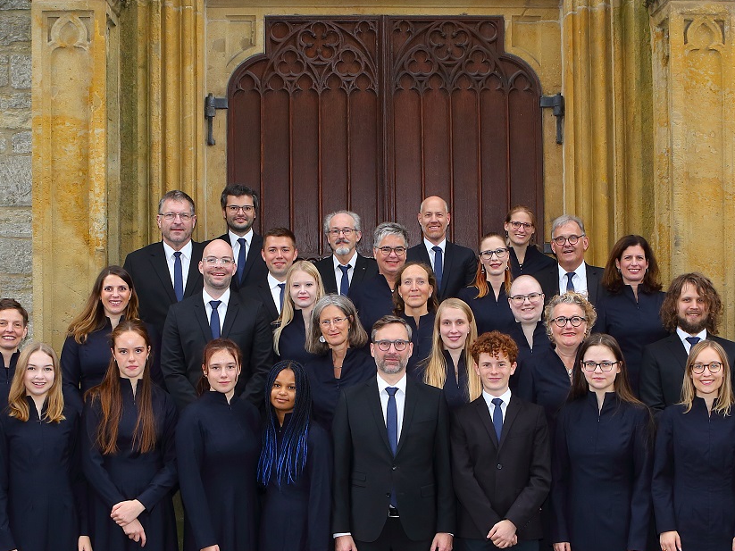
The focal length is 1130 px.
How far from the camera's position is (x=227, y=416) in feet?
16.1

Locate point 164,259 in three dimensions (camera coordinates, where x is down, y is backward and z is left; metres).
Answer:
(-0.08, -5.95, 1.06)

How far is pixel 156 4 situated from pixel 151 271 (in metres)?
2.01

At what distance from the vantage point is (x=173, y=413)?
505 centimetres

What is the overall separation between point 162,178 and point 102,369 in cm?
202

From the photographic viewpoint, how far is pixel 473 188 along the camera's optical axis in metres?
7.61

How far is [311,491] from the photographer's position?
491cm

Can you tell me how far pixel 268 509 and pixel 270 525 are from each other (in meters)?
0.07

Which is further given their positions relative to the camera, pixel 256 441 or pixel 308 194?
pixel 308 194

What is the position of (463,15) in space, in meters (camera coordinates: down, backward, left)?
(-1.74, -7.69, -0.65)

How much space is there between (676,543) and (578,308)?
112 centimetres

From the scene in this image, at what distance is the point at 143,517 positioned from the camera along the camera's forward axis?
491cm

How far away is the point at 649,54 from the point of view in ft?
23.1

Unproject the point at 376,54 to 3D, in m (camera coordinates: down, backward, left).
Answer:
(-1.48, -7.69, -0.06)

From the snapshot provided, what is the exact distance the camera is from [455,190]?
7609mm

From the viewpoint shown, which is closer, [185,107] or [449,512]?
[449,512]

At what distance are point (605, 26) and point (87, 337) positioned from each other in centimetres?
389

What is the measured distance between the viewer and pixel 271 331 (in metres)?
5.40

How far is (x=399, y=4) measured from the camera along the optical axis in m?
7.66

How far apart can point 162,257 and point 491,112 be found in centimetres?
273
